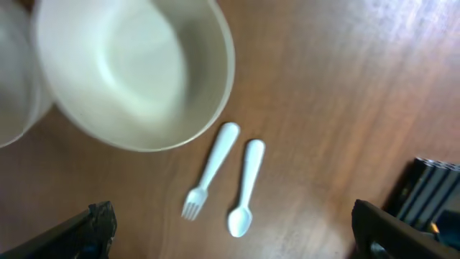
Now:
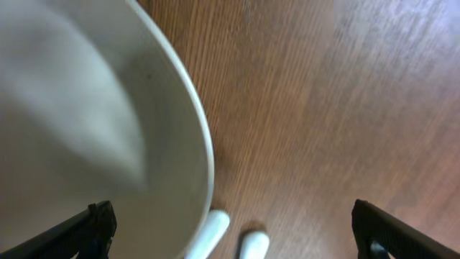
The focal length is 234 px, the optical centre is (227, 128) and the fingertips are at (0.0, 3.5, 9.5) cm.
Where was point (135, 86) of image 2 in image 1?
[187, 39]
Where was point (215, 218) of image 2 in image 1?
[230, 127]
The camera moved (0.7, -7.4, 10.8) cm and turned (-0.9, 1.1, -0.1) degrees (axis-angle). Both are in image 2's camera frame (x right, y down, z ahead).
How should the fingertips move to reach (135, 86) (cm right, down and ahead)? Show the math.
Match in image 1: (187, 39)
Lens distortion: small
Without the rotation = (187, 39) rotated by (0.9, -1.1, 0.1) degrees = (182, 34)
Disparity in y = 34 - 86 = -52 px
Pixels from centre = 34 - 128 = -94 px
Depth = (focal length * move down - pixels from centre * move ahead) / disparity = (234 * (-7.4) - (-94) * 10.8) / (-52) = (-1731.6 - (-1015.2)) / (-52) = -716.4 / (-52) = 13.8 cm
Right of the camera = (x - centre x) * depth / focal length = (135 - 227) * 13.8 / 234 = -5.4 cm
Down from the camera = (y - centre y) * depth / focal length = (86 - 128) * 13.8 / 234 = -2.5 cm
Offset = (right, down, depth) - fingertips = (-5.4, -2.5, 13.8) - (0.0, 3.5, 9.5) = (-5.4, -6.0, 4.3) cm
Between the fingers? no
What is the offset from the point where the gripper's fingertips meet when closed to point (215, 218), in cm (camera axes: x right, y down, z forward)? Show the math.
Match in image 1: (230, 127)
Lens distortion: small
Without the rotation = (230, 127) rotated by (0.9, -1.1, 0.1) degrees = (226, 123)
Disparity in y = 123 - 218 = -95 px
Pixels from centre = 123 - 128 = -5 px
Depth = (focal length * move down - pixels from centre * move ahead) / disparity = (234 * (-7.4) - (-5) * 10.8) / (-95) = (-1731.6 - (-54)) / (-95) = -1677.6 / (-95) = 17.7 cm
Right of the camera = (x - centre x) * depth / focal length = (215 - 227) * 17.7 / 234 = -0.9 cm
Down from the camera = (y - centre y) * depth / focal length = (218 - 128) * 17.7 / 234 = 6.8 cm
Offset = (right, down, depth) - fingertips = (-0.9, 6.8, 17.7) - (0.0, 3.5, 9.5) = (-0.9, 3.3, 8.2) cm
Between the fingers? no
